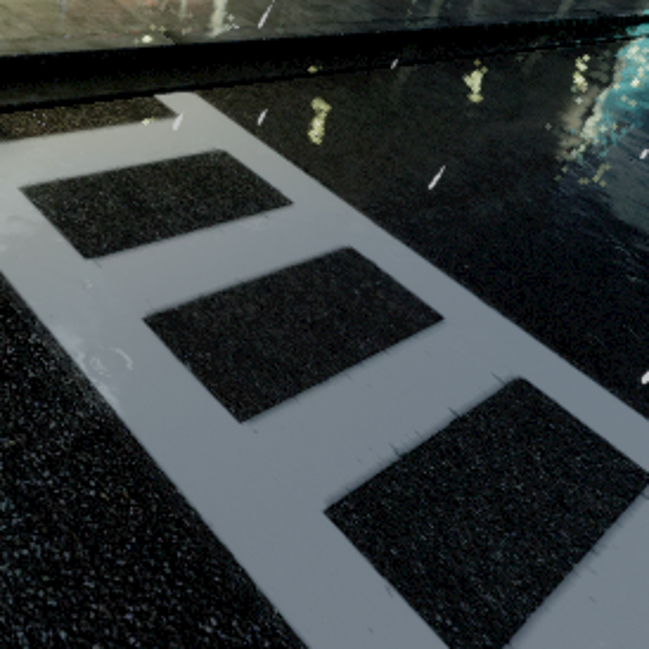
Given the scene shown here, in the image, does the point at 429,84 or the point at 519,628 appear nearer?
the point at 519,628

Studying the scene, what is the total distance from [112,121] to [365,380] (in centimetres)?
301

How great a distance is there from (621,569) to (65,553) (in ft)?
8.51

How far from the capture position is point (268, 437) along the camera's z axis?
3.84 m

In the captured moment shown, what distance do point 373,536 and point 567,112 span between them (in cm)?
746

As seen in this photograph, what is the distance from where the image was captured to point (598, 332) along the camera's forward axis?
5.69 m

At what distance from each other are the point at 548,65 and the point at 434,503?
29.5 feet

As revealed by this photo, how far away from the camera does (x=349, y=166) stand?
6496 mm

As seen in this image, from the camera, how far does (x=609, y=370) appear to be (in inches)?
211

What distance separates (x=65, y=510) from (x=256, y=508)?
0.85m

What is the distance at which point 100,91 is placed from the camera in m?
5.95

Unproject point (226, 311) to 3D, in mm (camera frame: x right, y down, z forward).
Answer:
(-590, -87, 4450)

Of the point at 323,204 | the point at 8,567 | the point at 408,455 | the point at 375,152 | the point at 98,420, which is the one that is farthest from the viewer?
the point at 375,152

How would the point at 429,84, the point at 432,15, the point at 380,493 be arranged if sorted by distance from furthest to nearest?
1. the point at 432,15
2. the point at 429,84
3. the point at 380,493

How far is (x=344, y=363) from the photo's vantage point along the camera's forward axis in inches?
176

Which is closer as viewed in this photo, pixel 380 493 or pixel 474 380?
pixel 380 493

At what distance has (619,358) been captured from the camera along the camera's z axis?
18.1 feet

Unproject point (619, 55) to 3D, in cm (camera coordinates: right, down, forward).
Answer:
(476, -448, 1300)

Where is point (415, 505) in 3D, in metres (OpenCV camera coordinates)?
(0.39, 0.82, 3.86)

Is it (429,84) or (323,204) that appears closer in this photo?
(323,204)

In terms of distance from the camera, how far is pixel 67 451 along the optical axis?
3.33 metres

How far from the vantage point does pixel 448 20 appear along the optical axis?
1045cm

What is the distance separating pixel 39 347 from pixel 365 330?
1.99 metres
